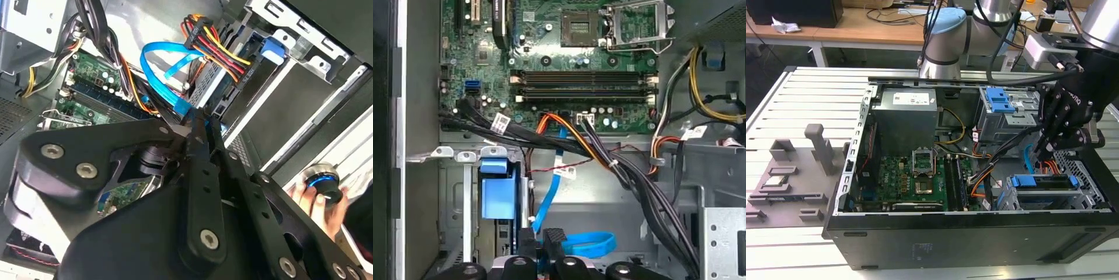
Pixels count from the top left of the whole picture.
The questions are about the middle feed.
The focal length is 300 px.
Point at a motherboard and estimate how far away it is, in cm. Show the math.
Position in the image: (582, 33)
Opposite edges: (441, 37), (642, 37)
Size in the image = 642 - 441 = 201 px
Real size ≈ 22.5 cm
Depth = focal length * real size / size in the image = 300 * 22.5 / 201 = 33.6 cm
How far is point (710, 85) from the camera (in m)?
0.35
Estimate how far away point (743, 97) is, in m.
0.34
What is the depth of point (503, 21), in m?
0.28
